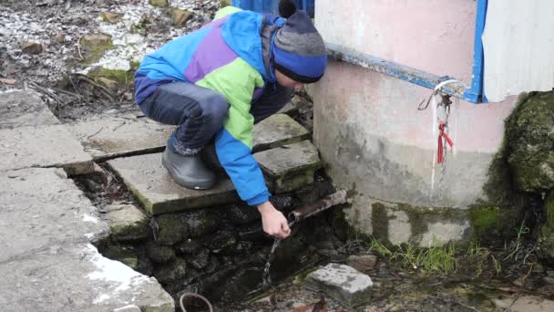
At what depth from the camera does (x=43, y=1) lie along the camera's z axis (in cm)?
504

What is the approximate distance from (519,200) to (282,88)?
1267 mm

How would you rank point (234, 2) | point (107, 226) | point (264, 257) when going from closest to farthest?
point (107, 226), point (264, 257), point (234, 2)

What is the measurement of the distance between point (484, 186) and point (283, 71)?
110 centimetres

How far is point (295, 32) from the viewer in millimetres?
2943

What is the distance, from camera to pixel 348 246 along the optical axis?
359cm

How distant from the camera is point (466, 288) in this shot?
10.5 ft

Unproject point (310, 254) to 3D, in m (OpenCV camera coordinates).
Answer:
(0.17, 0.49, 3.59)

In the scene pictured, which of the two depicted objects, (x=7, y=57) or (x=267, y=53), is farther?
(x=7, y=57)

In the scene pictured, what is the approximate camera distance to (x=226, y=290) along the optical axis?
3281mm

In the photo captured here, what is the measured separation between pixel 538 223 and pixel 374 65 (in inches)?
44.9

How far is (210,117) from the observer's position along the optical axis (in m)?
2.98

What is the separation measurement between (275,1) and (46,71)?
1479 mm

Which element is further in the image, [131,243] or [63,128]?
[63,128]

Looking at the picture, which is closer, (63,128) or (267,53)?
(267,53)

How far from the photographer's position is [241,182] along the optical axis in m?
3.01

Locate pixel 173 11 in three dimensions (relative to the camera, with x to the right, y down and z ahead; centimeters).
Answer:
(-71, -99, 492)

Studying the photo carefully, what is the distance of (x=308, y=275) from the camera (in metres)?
3.27

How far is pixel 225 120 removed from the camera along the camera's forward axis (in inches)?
119

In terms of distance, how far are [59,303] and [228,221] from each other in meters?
1.18

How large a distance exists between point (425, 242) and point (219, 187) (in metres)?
1.01

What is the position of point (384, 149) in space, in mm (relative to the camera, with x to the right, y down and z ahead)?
(501, -32, 3346)

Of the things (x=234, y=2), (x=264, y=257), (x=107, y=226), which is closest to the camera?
(x=107, y=226)
